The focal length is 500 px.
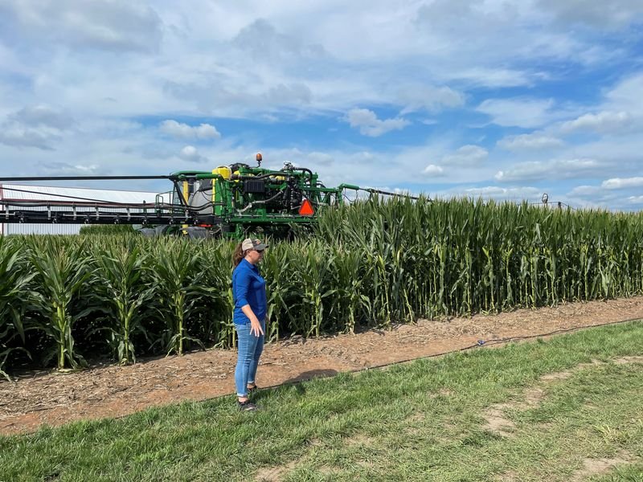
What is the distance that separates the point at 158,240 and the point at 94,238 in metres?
1.28

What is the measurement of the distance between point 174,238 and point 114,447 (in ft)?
17.0

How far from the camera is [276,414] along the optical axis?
4.30 m

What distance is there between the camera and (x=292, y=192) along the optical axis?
11.9 m

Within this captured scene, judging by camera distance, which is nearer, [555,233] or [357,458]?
[357,458]

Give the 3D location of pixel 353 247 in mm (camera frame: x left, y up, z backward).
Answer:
(-555, -119, -8688)

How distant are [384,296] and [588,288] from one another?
5.56 metres

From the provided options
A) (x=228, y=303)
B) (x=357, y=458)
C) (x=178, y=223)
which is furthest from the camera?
(x=178, y=223)

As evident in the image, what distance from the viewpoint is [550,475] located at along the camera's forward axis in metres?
3.32

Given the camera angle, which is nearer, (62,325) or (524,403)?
(524,403)

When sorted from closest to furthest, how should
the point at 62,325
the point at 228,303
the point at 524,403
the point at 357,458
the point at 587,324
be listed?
the point at 357,458 < the point at 524,403 < the point at 62,325 < the point at 228,303 < the point at 587,324

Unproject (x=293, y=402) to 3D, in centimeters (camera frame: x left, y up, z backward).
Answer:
(26, -150, -462)

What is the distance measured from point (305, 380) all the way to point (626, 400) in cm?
313

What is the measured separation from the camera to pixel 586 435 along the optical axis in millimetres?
3910

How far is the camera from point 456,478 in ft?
10.6

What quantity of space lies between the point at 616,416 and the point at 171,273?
5007mm

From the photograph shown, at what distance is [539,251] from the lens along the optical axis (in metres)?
10.1

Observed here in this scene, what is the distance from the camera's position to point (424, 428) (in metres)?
4.03

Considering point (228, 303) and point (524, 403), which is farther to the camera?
point (228, 303)

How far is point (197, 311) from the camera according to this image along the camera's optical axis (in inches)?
265

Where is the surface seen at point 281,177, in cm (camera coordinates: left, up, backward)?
(95, 150, -1183)

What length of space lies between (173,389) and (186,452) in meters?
1.69

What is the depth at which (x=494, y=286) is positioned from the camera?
9.60 metres
